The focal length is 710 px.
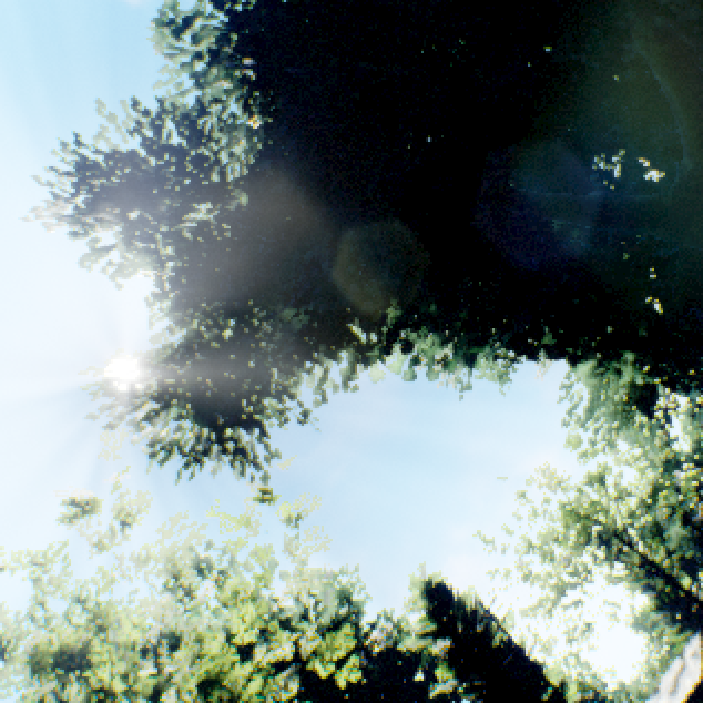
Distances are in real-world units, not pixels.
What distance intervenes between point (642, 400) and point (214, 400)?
14732 mm

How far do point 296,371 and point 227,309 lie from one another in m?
5.82

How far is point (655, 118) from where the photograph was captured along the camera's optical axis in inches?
789

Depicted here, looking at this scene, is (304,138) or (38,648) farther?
(38,648)

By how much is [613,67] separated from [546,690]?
34.0 meters

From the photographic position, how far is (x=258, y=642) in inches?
2239

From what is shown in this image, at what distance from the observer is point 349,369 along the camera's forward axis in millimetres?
23227

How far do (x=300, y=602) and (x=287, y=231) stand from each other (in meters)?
45.3

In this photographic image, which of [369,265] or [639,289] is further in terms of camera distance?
[639,289]

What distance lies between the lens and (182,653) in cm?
2918

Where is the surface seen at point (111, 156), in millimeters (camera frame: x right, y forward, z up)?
(-6183, 19010, 5258)

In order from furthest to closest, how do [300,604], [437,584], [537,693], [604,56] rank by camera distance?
[300,604], [437,584], [537,693], [604,56]

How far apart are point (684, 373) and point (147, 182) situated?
18.0 meters

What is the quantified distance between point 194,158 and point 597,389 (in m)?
17.7

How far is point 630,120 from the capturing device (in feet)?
66.6

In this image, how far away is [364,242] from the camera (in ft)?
64.3

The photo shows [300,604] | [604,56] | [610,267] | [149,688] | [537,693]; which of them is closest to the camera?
[604,56]

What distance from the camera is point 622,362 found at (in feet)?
82.4

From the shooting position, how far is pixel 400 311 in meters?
22.5

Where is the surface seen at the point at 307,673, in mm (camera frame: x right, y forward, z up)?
(-2609, 55103, -21898)

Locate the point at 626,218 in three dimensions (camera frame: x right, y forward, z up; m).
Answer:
(7.69, 18.68, 3.76)

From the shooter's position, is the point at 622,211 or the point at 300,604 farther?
the point at 300,604

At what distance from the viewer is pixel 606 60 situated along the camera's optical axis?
813 inches
